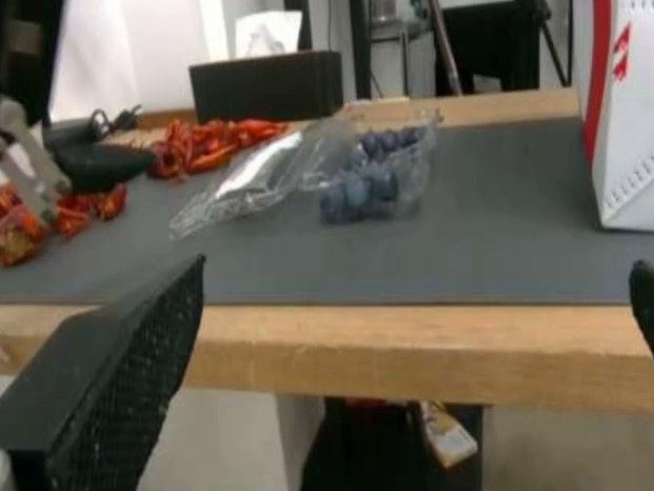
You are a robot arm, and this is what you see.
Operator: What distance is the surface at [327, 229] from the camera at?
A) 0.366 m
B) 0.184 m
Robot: A
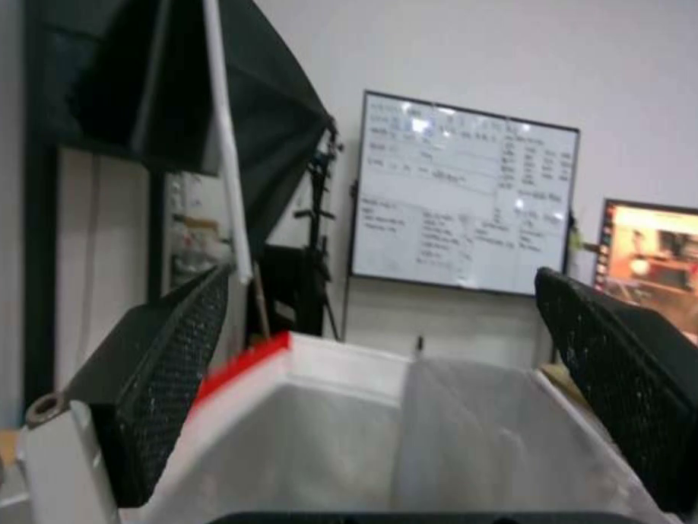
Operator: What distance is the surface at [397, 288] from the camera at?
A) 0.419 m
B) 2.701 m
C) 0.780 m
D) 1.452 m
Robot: B
